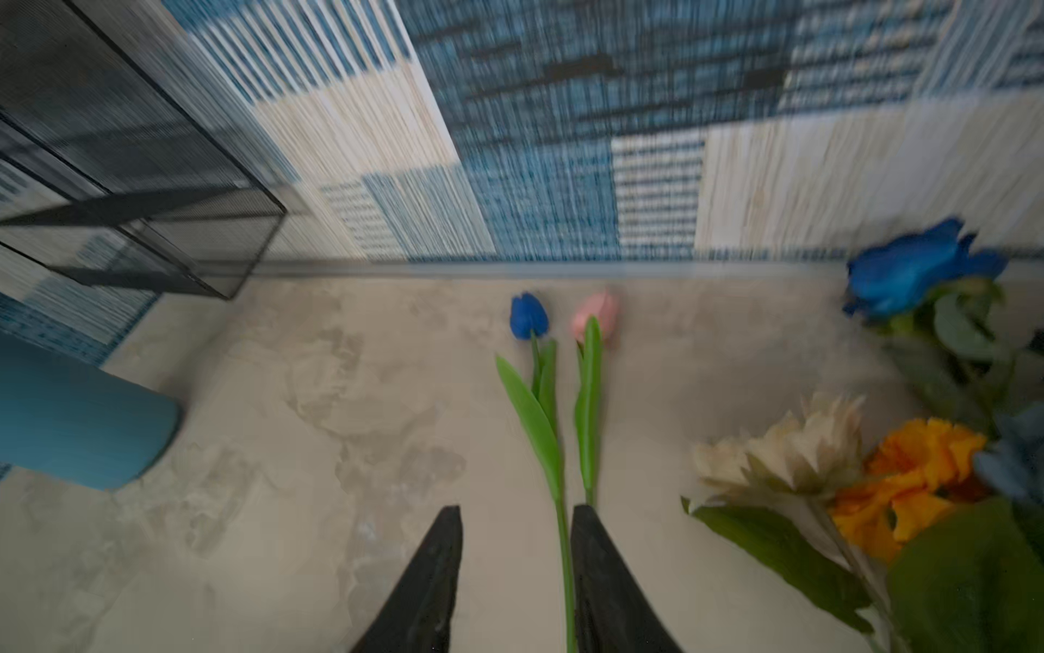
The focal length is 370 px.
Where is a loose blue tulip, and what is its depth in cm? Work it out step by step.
Location: (528, 316)
Endpoints: (522, 292), (532, 336)
Span in pixels = √((532 − 522)² + (336 − 292)²) = 45 px
Actual span ≈ 3.8 cm
Depth = focal length × actual span ÷ span in pixels = 370 × 3.8 ÷ 45 = 31.2 cm
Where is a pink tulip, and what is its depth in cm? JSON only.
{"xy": [598, 309], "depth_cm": 31.0}
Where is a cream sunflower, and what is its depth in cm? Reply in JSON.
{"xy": [791, 447], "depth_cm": 17.6}
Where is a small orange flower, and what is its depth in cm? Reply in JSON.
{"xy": [915, 475], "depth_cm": 17.0}
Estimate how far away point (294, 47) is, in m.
0.308
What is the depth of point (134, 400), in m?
0.388
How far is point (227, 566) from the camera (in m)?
0.309
